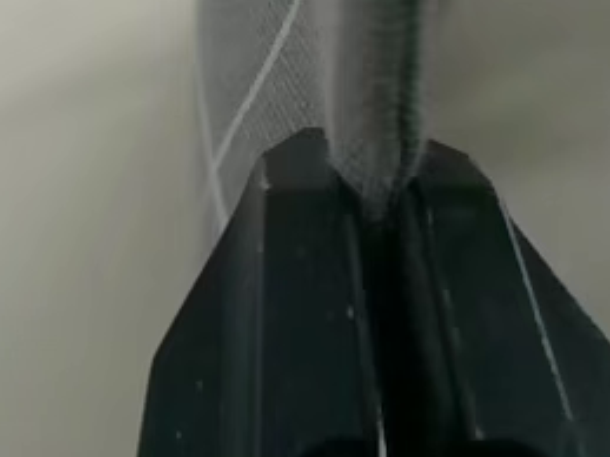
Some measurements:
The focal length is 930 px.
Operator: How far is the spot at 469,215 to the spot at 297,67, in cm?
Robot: roughly 3.8 cm
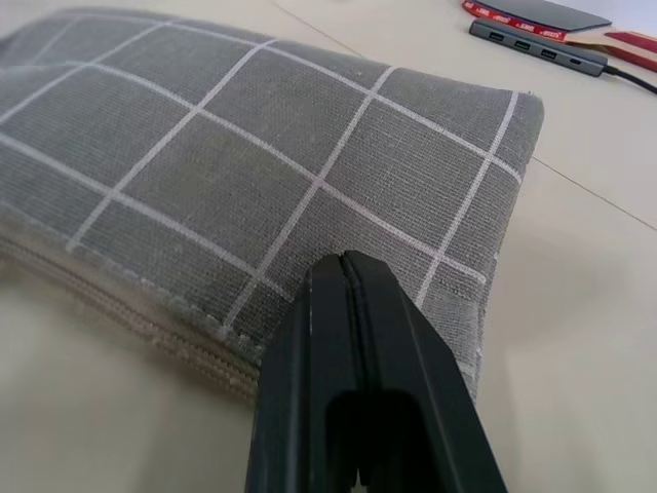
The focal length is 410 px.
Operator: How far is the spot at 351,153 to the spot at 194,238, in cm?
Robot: roughly 5.0 cm
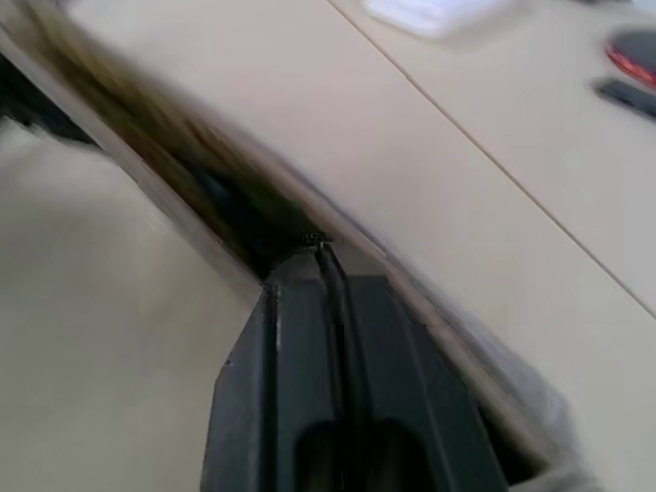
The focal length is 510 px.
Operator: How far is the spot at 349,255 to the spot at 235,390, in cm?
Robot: roughly 3.4 cm
